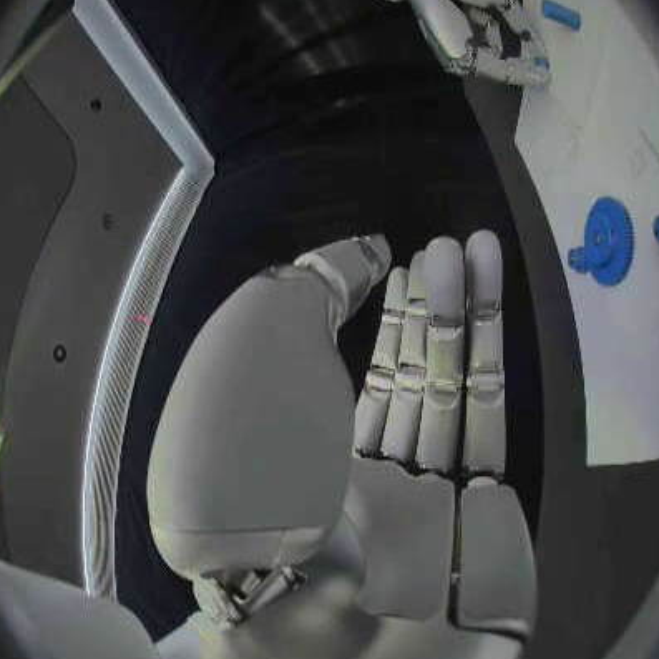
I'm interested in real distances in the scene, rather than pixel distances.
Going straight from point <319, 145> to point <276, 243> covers 0.498 metres.
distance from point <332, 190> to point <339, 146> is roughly 0.238 metres
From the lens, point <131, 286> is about 1.155 metres away.
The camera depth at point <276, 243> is 0.916 metres.
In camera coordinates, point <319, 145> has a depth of 0.999 metres.
